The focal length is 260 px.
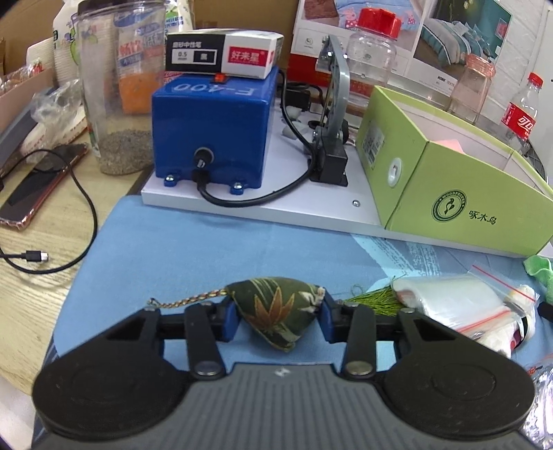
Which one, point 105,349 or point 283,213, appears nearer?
point 105,349

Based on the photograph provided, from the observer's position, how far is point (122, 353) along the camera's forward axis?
0.185 feet

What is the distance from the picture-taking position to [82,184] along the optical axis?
0.729ft

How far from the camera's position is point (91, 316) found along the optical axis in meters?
0.13

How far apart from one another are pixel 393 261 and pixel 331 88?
7.88 inches

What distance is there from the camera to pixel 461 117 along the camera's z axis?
0.993ft

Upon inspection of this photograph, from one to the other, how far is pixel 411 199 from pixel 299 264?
102 mm

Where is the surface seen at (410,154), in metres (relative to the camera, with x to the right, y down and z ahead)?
(0.096, -0.058, 0.175)

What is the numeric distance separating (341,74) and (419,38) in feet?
0.85

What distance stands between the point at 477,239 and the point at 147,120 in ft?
1.20

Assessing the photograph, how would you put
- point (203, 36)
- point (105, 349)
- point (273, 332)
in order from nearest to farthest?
1. point (105, 349)
2. point (273, 332)
3. point (203, 36)

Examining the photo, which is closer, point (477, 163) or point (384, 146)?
point (477, 163)

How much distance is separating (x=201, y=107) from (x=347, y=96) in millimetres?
141

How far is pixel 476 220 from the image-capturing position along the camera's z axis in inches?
7.71

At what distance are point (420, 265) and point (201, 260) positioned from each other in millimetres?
188

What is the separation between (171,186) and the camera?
0.21 metres

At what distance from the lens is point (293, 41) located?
0.32 meters

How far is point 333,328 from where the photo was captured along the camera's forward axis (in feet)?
0.33

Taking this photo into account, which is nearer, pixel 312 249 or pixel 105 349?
pixel 105 349

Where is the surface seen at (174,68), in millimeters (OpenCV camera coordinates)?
(-104, -153, 192)

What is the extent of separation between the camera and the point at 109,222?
7.31 inches

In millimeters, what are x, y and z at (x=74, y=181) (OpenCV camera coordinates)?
(-244, -56, 221)

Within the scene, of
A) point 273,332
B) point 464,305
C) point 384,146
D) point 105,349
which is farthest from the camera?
point 384,146
